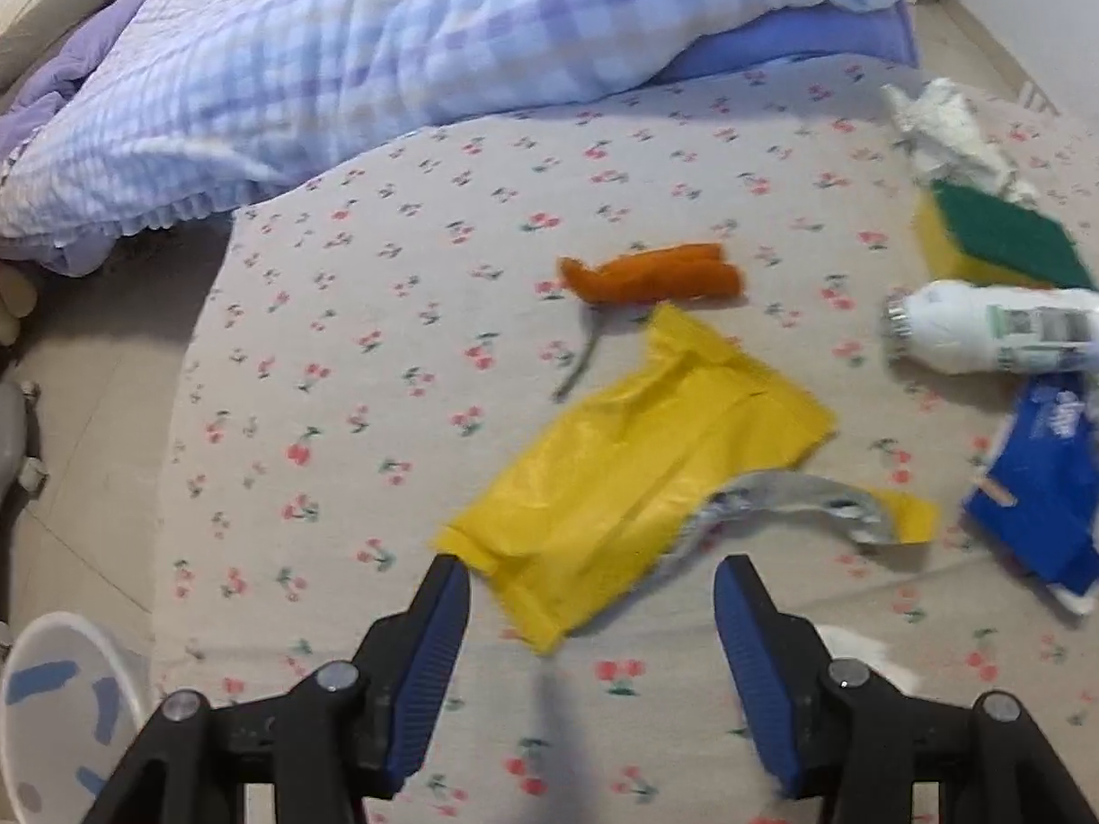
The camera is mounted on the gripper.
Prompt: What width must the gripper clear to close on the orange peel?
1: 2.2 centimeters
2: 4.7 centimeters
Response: 1: 2.2 centimeters

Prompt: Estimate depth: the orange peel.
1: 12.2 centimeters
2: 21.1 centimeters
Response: 2: 21.1 centimeters

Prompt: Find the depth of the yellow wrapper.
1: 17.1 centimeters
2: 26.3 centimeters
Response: 1: 17.1 centimeters

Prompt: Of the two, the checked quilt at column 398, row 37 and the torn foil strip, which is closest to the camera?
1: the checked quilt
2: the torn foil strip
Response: 2: the torn foil strip

